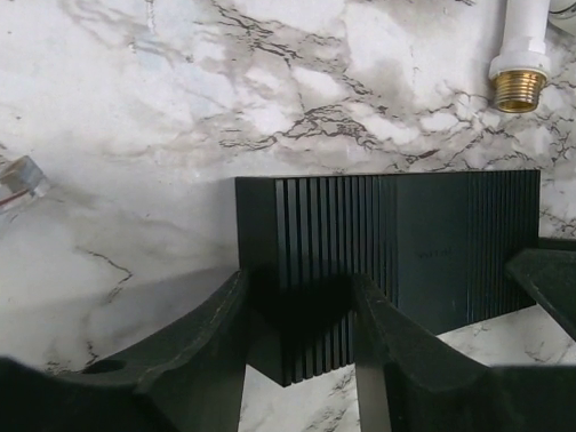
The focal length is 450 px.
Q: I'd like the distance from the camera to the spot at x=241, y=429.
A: ~162 mm
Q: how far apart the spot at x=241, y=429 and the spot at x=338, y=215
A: ~86 mm
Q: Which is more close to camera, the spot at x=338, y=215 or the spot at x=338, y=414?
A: the spot at x=338, y=215
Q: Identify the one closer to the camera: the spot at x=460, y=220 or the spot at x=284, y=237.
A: the spot at x=284, y=237
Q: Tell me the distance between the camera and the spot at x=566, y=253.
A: ~177 mm
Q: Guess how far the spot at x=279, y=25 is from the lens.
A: ~160 mm
